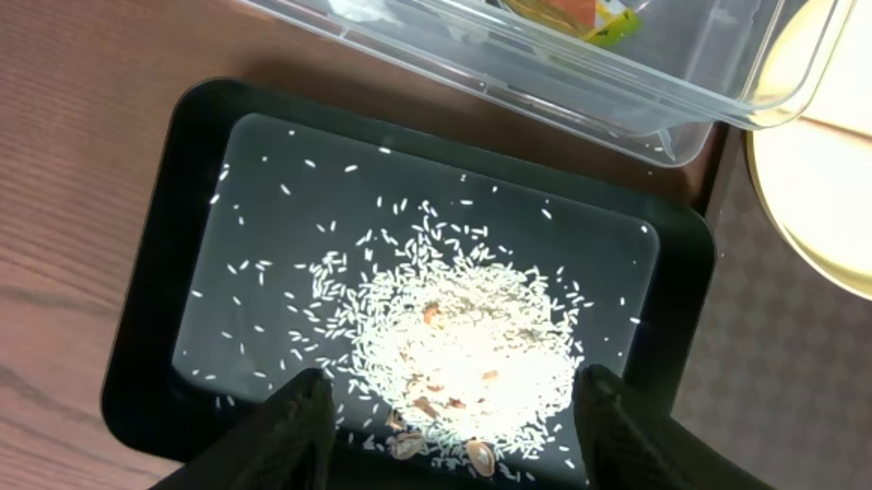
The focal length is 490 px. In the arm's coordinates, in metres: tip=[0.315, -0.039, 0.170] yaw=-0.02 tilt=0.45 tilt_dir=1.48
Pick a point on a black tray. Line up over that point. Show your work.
Black tray: at (160, 323)
Where the gripper would land: (436, 278)
Gap right in the picture ≈ -0.150 m
Gap up in the picture ≈ -0.024 m
Picture right, in the arm's axes = (cos(yaw), sin(yaw)) = (cos(-0.02), sin(-0.02)) = (1.000, -0.020)
Picture up, in the arm's axes = (-sin(yaw), cos(yaw)) = (0.020, 1.000)
Move = gap right × picture right + gap up × picture up = -0.150 × (1.000, -0.020) + (-0.024) × (0.020, 1.000) = (-0.150, -0.021) m
New position = tip + move = (0.315, -0.039) + (-0.150, -0.021) = (0.165, -0.060) m
Length of the move = √((-0.150)² + (-0.021)²) = 0.151 m
Lined up before the move (within 0.02 m)? 0.151 ≥ 0.02, so no
